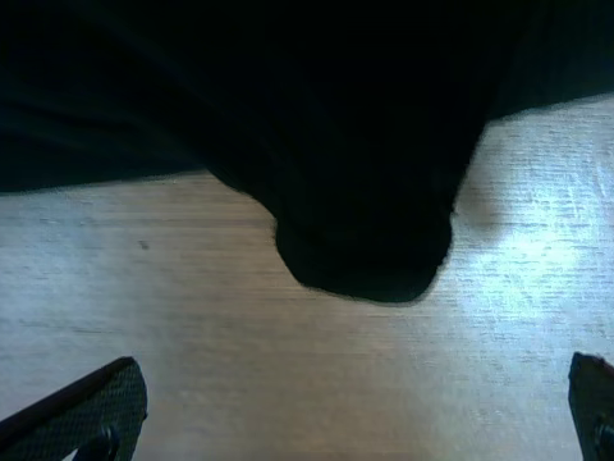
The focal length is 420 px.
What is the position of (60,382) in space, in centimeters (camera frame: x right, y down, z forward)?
(-8.6, 5.3, 15.2)

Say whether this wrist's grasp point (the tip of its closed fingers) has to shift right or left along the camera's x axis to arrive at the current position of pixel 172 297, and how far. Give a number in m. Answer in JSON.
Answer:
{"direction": "left", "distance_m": 0.048}

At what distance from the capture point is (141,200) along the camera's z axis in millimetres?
110

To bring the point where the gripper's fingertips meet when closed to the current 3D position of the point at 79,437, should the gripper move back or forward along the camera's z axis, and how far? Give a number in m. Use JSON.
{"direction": "back", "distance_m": 0.017}

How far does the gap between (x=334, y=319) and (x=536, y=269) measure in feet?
0.200

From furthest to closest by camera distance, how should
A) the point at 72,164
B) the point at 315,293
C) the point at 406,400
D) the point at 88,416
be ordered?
the point at 406,400 → the point at 315,293 → the point at 72,164 → the point at 88,416

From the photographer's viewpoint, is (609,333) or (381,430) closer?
(609,333)

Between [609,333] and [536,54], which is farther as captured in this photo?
[609,333]

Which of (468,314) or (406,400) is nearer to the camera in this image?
(468,314)

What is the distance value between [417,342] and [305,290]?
1.64 inches

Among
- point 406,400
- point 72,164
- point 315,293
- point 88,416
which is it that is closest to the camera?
point 88,416

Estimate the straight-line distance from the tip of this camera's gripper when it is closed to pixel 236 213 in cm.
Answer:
5.0

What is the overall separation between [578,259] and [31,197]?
0.148 metres

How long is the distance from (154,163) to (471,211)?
3.13 inches

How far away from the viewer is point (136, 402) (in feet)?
0.311

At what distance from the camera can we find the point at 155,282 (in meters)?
0.125

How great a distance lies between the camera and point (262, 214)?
0.110 metres

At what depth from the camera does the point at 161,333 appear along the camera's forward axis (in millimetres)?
136

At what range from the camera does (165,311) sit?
0.429 ft

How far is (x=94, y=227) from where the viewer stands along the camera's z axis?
0.115 m

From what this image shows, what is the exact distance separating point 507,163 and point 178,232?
0.086 m

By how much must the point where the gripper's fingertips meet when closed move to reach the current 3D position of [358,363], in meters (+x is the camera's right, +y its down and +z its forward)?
(0.009, 0.010, 0.043)

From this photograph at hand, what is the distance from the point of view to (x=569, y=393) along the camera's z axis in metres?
0.090

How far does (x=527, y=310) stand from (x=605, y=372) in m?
0.045

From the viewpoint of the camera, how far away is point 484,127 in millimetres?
92

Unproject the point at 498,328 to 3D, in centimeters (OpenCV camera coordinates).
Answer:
(6.1, 3.1, 12.6)

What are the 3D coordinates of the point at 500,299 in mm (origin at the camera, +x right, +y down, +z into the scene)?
(58, 21, 120)
